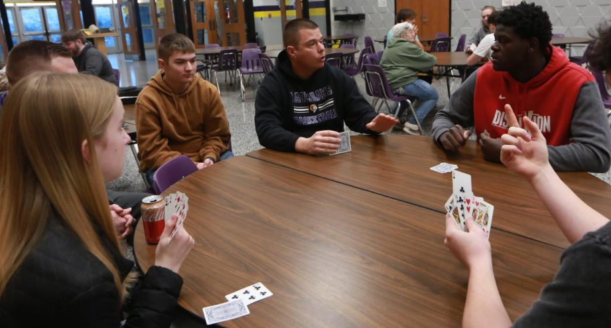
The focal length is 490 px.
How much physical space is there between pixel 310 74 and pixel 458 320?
81.2 inches

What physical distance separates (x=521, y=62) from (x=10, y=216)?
200cm

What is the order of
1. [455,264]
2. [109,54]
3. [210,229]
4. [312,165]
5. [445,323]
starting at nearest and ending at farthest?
[445,323]
[455,264]
[210,229]
[312,165]
[109,54]

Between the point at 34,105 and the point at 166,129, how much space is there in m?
2.02

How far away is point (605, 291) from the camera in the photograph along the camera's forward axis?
62cm

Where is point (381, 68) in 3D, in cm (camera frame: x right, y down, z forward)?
(81, -101, 518)

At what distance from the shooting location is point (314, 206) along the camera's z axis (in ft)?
5.51

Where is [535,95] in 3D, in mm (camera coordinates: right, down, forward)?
(1011, -301, 2112)

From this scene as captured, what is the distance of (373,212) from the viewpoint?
1.60 m

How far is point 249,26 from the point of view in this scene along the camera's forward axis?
38.6ft

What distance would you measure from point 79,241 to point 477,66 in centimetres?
596

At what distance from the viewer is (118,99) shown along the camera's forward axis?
1258 millimetres

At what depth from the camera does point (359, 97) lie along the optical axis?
2894mm

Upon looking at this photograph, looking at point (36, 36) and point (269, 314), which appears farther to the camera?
point (36, 36)

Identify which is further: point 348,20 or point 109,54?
point 109,54

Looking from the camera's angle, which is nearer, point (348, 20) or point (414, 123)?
point (414, 123)

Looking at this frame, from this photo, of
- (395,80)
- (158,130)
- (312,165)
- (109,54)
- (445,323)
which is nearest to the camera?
(445,323)

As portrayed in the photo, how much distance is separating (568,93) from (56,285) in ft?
6.46

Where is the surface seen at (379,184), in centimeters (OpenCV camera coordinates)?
(28, 8, 186)

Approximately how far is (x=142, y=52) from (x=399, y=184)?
512 inches

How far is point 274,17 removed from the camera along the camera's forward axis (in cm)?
1253

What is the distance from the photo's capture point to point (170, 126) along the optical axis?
3.04 m

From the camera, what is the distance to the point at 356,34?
1279 centimetres
